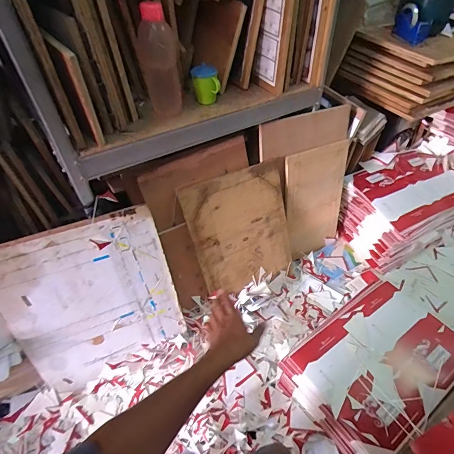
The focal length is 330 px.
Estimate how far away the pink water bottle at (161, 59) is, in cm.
88.4
